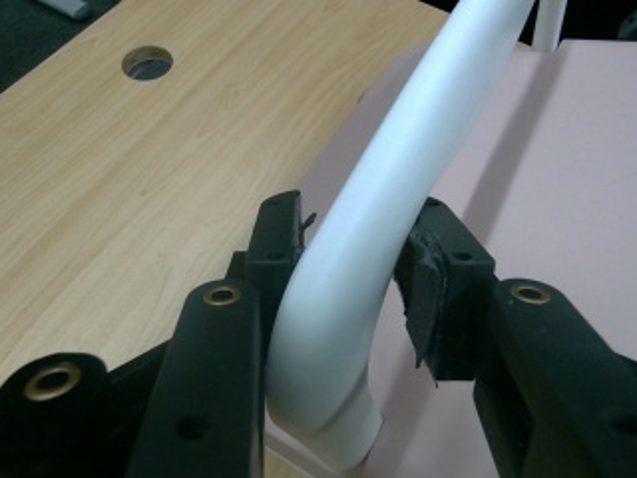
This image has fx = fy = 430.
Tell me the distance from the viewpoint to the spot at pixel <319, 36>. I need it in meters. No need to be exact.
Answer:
It's 0.46 meters away.
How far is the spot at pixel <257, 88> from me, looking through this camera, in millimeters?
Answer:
Approximately 424 millimeters.
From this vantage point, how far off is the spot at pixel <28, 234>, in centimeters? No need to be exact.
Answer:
Approximately 34 centimeters.
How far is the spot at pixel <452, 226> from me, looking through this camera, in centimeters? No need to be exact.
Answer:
10 centimeters or so.
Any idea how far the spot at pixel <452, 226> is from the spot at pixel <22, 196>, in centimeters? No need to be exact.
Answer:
Roughly 38 centimeters.
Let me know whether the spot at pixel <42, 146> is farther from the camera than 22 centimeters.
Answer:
Yep.
